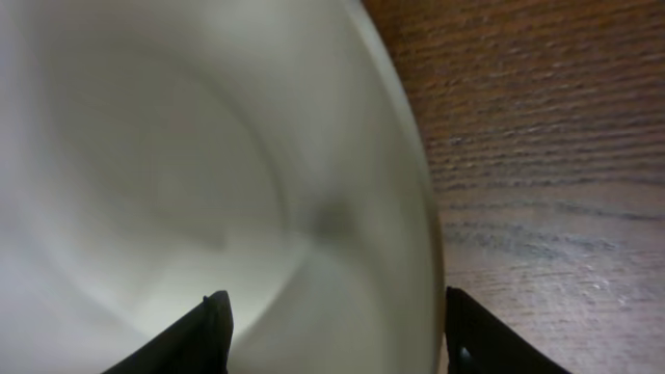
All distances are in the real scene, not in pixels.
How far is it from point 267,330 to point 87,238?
7.9cm

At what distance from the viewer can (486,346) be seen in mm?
64

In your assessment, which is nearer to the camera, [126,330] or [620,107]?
[620,107]

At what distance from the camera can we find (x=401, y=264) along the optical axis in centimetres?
10.3

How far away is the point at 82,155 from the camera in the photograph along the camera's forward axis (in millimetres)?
121

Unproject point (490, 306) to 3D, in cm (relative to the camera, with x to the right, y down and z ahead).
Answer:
(5.2, 3.9, 10.8)

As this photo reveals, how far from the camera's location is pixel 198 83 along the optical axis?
0.343 feet

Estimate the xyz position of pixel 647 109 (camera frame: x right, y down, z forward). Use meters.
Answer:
(0.084, -0.020, 0.088)

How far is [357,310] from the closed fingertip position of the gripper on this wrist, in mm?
19

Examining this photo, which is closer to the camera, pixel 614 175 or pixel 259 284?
pixel 614 175

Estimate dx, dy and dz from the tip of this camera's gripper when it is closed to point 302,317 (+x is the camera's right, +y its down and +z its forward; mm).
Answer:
(-9, 11, 22)

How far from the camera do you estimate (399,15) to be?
93mm

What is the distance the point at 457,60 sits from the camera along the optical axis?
93 millimetres

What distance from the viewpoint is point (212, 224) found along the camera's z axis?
4.60 inches

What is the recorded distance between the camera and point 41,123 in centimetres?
12.1

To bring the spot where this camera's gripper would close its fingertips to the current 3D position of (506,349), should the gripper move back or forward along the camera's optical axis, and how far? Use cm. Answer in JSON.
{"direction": "back", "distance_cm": 3.2}

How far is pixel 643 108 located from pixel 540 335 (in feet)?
0.239

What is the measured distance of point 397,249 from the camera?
0.102m

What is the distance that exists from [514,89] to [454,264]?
2.16 inches

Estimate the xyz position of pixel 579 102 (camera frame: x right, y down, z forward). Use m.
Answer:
(0.068, -0.023, 0.091)

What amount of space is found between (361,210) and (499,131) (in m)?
0.046

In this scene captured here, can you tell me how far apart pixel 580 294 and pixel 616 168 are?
3.9 cm

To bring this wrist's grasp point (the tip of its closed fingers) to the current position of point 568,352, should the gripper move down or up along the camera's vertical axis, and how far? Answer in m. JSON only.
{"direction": "down", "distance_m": 0.019}

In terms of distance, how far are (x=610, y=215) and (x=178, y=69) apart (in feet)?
0.445
